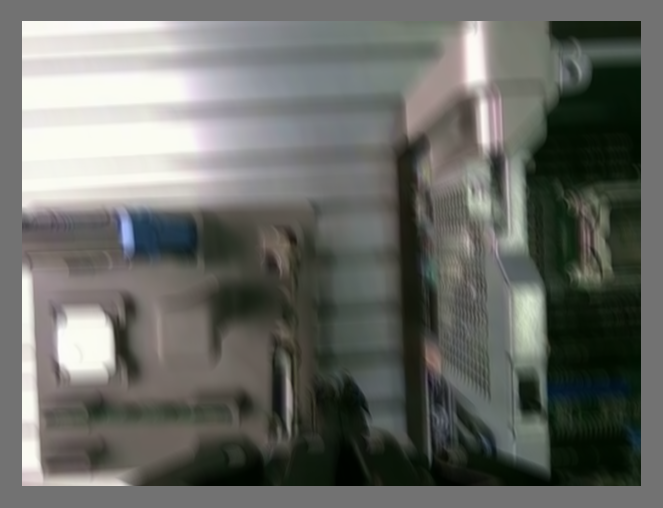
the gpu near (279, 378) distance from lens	297 mm
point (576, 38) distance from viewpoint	215 mm
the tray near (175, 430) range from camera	365 mm
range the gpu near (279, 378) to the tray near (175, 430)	128 mm
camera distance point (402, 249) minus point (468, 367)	92 mm
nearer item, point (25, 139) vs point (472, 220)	Point (472, 220)
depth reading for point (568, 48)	216 mm
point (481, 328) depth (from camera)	250 mm
